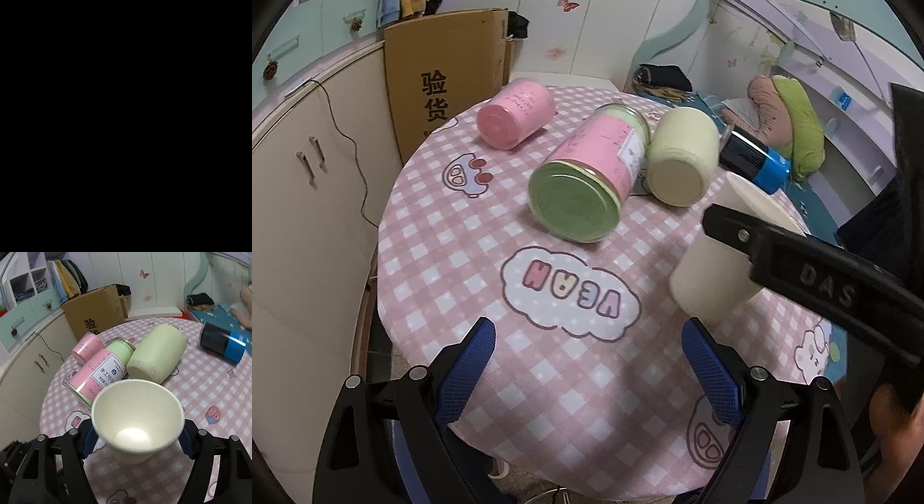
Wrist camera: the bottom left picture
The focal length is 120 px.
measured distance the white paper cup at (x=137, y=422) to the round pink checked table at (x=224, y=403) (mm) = 164
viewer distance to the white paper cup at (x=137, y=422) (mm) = 111
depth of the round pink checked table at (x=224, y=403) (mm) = 152
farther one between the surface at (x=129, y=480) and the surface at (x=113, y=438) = surface at (x=129, y=480)
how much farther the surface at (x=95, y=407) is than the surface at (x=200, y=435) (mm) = 30
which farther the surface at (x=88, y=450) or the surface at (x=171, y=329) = surface at (x=171, y=329)
